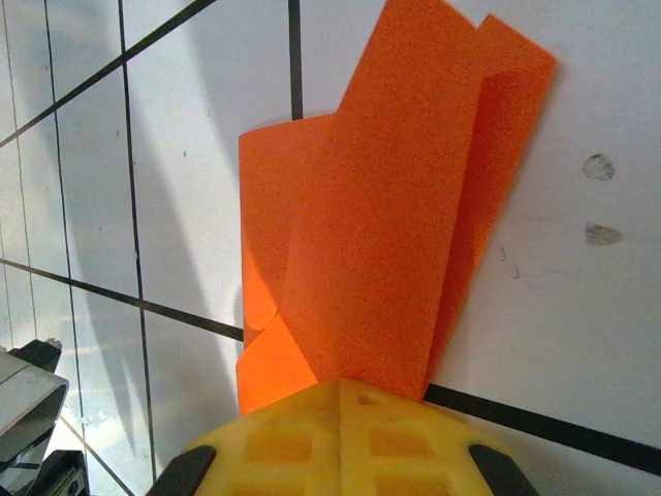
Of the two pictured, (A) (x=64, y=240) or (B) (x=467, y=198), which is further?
(A) (x=64, y=240)

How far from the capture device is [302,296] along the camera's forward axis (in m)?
0.096

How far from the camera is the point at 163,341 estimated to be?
0.525 feet

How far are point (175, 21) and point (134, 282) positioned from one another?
0.338 ft

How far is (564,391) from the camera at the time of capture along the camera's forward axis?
0.064 meters

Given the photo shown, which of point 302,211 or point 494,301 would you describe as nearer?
point 494,301

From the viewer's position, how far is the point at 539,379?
66 mm

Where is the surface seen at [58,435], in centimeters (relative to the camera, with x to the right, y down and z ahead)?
(-19.7, 13.2, 29.2)

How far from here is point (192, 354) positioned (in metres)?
0.145

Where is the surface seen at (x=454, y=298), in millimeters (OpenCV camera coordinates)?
(22, 8, 73)

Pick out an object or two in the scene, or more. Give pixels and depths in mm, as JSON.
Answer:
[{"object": "paper", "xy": [382, 227], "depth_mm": 78}]

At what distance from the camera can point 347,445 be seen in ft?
0.208

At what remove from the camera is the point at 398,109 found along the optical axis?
0.073 metres

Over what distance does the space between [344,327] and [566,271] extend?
44mm

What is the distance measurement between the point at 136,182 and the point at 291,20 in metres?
0.100

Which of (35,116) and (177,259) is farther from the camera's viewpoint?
(35,116)

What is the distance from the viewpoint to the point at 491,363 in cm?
7.2

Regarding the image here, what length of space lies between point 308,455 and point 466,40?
7.4cm
